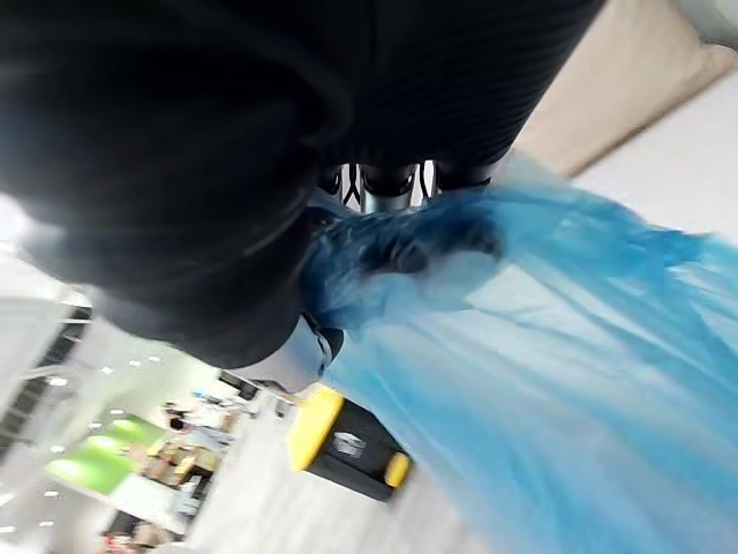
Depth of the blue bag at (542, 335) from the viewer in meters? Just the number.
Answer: 0.165
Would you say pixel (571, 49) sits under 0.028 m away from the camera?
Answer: Nope.
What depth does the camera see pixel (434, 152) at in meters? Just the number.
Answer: 0.079
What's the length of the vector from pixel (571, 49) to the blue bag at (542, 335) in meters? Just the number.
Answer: 0.129
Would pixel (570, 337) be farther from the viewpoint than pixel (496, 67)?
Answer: Yep.
